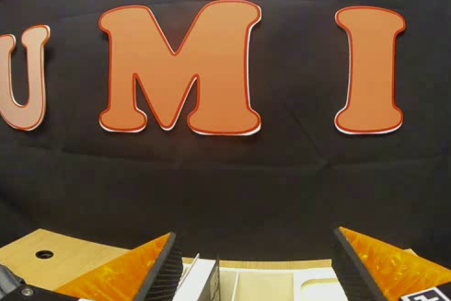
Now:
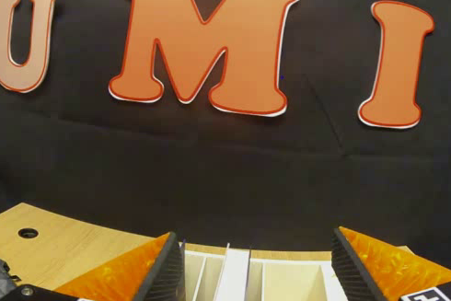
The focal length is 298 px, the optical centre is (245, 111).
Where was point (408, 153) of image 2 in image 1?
[395, 156]
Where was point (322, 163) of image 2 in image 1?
[307, 175]
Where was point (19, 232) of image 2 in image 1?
[37, 254]
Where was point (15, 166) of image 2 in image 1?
[29, 195]
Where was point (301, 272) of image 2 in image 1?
[278, 280]
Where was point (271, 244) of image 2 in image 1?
[267, 254]
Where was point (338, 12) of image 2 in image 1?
[302, 25]
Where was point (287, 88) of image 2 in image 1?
[259, 107]
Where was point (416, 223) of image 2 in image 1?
[417, 224]
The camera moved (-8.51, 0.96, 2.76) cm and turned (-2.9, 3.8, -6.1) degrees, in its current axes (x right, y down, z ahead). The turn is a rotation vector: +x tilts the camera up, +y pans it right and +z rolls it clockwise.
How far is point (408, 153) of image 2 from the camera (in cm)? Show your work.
In image 1: (395, 156)
Lens distortion: too large to triangulate
Estimated depth ≈ 58.3 cm
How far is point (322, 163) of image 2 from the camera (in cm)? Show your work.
In image 1: (307, 175)
Lens distortion: too large to triangulate
Estimated depth ≈ 59.3 cm
